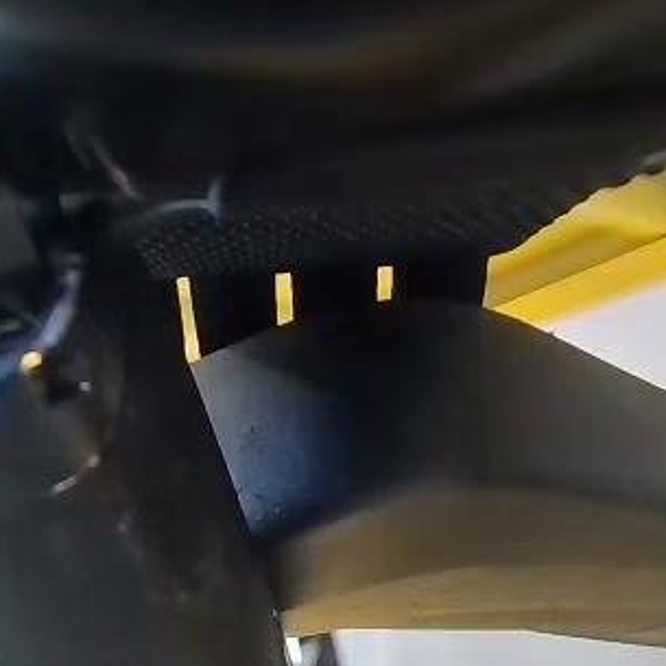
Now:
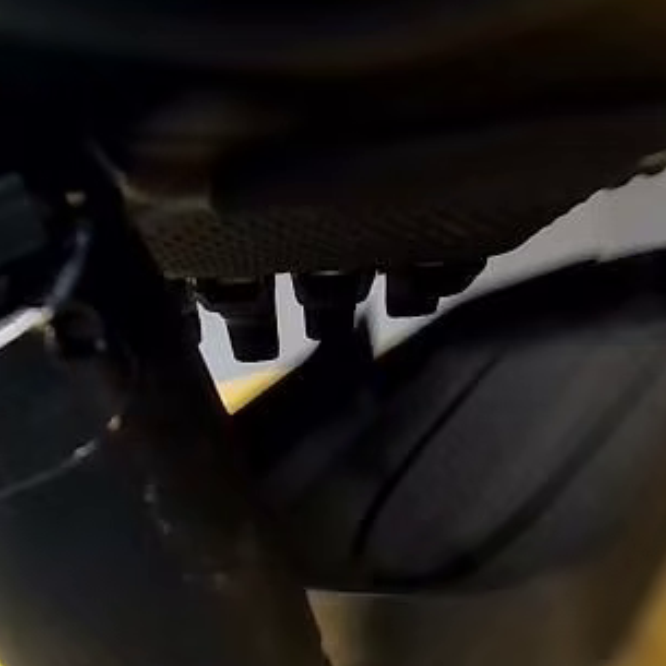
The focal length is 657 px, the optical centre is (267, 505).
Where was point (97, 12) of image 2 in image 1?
on the gripper
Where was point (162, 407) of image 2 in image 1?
on the gripper
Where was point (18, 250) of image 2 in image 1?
on the gripper
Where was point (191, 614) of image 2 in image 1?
on the gripper
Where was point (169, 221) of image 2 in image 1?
on the gripper
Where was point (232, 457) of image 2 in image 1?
on the gripper
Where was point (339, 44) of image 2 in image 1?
on the gripper
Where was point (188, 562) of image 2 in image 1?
on the gripper
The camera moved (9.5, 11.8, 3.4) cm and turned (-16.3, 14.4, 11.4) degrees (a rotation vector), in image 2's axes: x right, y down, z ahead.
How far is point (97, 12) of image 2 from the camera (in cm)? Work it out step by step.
In image 1: it moves with the camera, so can't triangulate
Depth ~ 4.2 cm
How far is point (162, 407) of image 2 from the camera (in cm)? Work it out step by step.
In image 1: it moves with the camera, so can't triangulate
Depth ~ 5.6 cm
